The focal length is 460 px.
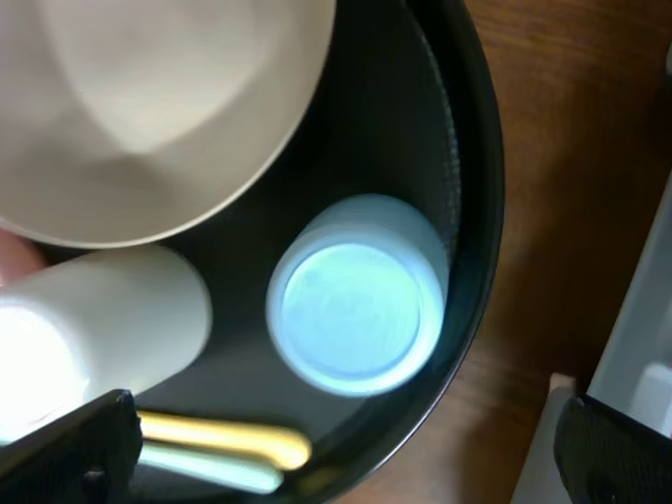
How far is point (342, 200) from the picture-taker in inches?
8.82

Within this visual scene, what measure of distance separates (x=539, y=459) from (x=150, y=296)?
0.201 metres

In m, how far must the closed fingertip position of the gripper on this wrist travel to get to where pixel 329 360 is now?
0.052

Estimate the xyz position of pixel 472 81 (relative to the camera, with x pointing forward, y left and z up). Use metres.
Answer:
(0.198, -0.061, 0.075)

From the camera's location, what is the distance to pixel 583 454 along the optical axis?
3.32 inches

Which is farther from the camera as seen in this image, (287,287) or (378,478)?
(378,478)

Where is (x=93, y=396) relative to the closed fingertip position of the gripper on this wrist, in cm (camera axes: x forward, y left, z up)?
(7.4, 9.2, -1.9)

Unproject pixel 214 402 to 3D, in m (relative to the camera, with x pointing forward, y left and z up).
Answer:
(0.246, 0.065, -0.081)

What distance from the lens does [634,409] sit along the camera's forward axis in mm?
164

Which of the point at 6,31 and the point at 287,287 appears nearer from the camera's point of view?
the point at 287,287

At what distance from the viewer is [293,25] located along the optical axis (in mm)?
206

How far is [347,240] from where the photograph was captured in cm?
14.1

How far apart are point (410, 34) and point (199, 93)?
107mm

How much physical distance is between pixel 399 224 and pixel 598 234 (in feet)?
0.374

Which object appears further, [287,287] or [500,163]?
[500,163]

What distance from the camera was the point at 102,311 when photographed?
17.5cm

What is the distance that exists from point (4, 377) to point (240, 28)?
178 mm

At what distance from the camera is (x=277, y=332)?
147mm

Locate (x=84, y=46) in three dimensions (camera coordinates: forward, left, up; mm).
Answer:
(231, 127, 104)

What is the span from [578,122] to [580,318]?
3.74 inches

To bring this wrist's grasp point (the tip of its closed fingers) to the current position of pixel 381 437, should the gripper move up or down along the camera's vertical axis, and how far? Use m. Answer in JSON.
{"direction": "down", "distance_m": 0.060}

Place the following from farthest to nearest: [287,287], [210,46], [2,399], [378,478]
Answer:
[378,478] → [210,46] → [2,399] → [287,287]

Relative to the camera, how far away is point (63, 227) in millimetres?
196

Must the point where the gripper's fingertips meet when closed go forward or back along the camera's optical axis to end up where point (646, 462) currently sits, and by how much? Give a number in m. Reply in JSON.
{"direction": "back", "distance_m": 0.028}

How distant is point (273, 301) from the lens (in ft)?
0.481

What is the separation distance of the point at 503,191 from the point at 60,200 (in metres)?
0.201

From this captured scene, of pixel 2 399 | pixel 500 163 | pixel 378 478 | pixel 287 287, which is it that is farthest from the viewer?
pixel 378 478
